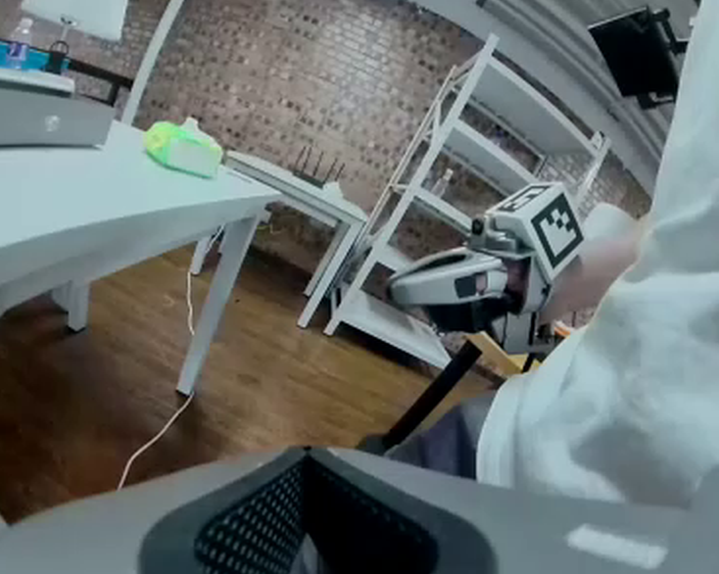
### Work out how far the point at (87, 418) is from the camera's viewpoint. Answer in cm.
61 cm from the camera.

### How far away from the viewer does the point at (296, 304) sit, in cm?
Maybe 208 cm.

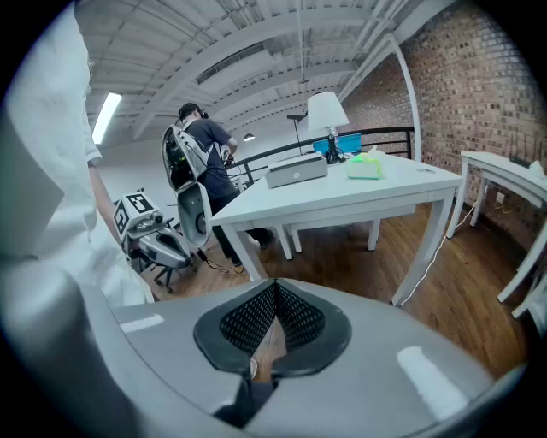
### Work out how far the point at (318, 204) is from the camera's viewpoint. Answer in cm.
31 cm from the camera.

### How far away from the viewer does the point at (213, 100) sit, in cm?
Maybe 277 cm.

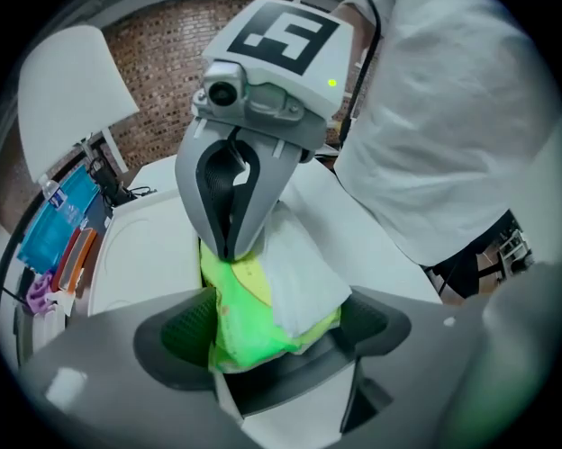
### Work out how far the point at (289, 139) is from the camera's viewpoint. Answer in cm.
11 cm from the camera.

### How far away from the viewer does the point at (338, 249) sit, in cm?
Maybe 21 cm.

